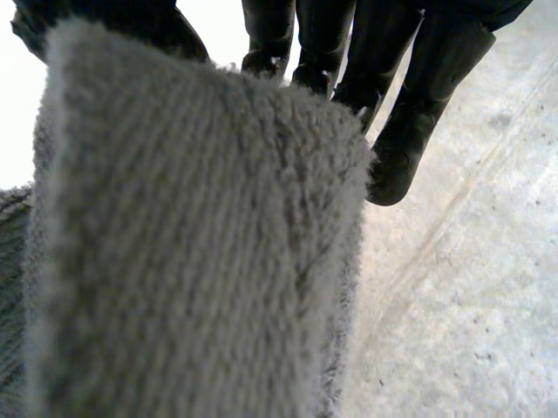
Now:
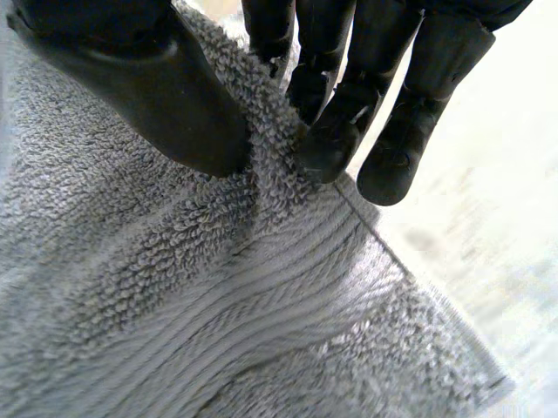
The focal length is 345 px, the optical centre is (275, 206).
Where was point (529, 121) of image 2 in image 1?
out of view
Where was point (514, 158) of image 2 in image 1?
out of view
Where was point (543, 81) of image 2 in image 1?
out of view
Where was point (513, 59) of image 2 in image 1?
out of view
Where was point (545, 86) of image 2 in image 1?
out of view
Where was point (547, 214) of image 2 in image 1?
out of view
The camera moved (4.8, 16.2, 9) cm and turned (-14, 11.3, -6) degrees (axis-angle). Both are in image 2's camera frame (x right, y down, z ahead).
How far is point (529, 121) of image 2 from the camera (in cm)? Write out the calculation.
In image 1: out of view, so can't triangulate
Depth ≈ 58.5 cm
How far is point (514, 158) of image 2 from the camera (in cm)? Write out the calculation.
In image 1: out of view, so can't triangulate
Depth ≈ 56.9 cm
